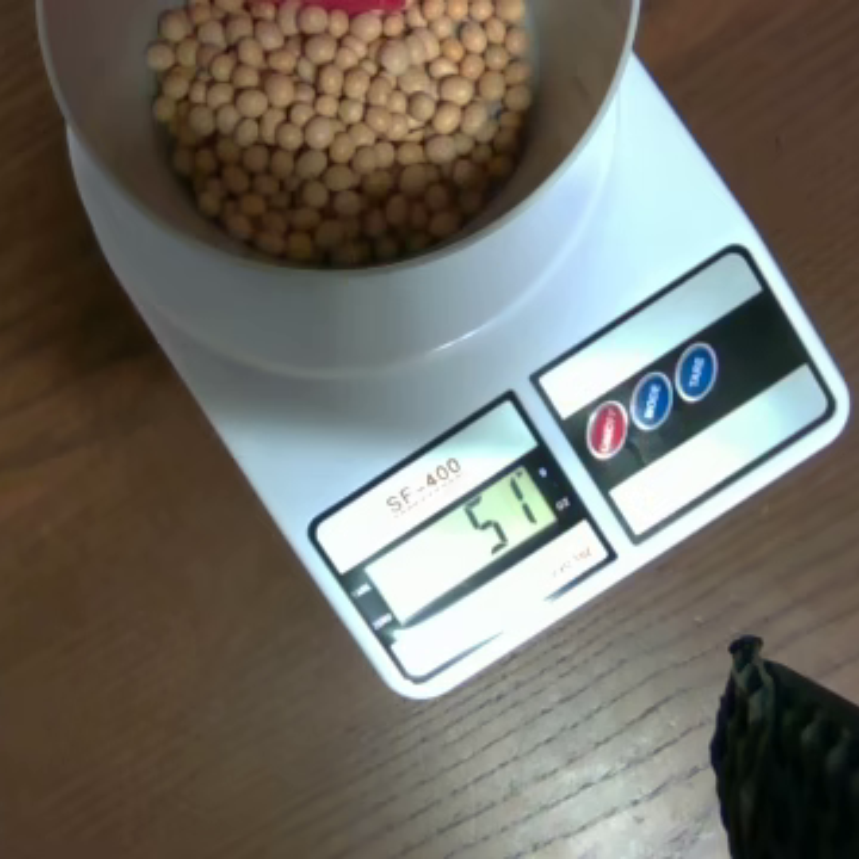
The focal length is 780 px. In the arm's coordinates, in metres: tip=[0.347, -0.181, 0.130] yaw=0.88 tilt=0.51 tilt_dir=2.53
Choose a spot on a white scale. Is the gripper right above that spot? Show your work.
White scale: at (478, 478)
Going straight down, the gripper lands at: (368, 577)
Offset right in the picture: about 0.030 m
Offset up in the picture: about 0.027 m
Picture right, in the arm's axes = (cos(yaw), sin(yaw)) = (cos(0.88), sin(0.88)) = (0.637, 0.771)
Picture up, in the arm's axes = (-sin(yaw), cos(yaw)) = (-0.771, 0.637)
Move = offset right * picture right + offset up * picture up = 0.030 * (0.637, 0.771) + 0.027 * (-0.771, 0.637) = (-0.002, 0.040) m
Goal = tip + move = (0.347, -0.181) + (-0.002, 0.040) = (0.345, -0.141) m
Distance to move = sqrt((-0.002)^2 + 0.040^2) = 0.040 m
Lined up (within 0.02 m)? 0.040 >= 0.02, so no
